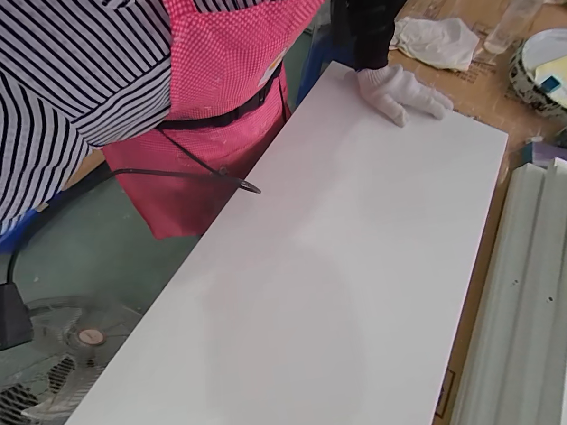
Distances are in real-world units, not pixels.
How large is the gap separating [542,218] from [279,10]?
482 mm

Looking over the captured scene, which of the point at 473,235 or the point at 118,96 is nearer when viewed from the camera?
the point at 118,96

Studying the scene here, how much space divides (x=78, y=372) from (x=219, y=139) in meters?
0.833

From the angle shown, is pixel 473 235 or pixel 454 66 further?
pixel 454 66

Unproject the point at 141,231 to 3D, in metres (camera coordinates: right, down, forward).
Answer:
(-0.644, 0.086, 1.236)

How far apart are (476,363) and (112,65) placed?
0.532m

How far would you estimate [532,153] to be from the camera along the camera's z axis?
513 millimetres

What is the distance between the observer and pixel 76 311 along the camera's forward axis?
1001mm

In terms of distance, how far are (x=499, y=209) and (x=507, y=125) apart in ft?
0.708

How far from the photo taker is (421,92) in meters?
0.467

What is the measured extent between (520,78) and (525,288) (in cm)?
46.9

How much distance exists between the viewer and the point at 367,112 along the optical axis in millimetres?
478

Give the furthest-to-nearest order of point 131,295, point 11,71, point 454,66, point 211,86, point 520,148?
point 131,295, point 454,66, point 520,148, point 211,86, point 11,71

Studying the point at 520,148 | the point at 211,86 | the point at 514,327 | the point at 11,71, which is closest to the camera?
the point at 11,71

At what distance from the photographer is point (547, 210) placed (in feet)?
1.385

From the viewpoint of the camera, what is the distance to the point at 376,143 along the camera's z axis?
1.609 ft

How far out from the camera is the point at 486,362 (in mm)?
374

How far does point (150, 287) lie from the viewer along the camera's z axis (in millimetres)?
1147

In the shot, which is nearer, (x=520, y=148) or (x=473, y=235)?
(x=473, y=235)

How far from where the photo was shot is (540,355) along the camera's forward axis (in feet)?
1.059

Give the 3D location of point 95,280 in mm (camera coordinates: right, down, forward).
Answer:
(-753, 269, 1093)

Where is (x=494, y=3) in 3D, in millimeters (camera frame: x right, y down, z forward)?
(543, -540, 708)

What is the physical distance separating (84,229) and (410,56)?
1.314 m
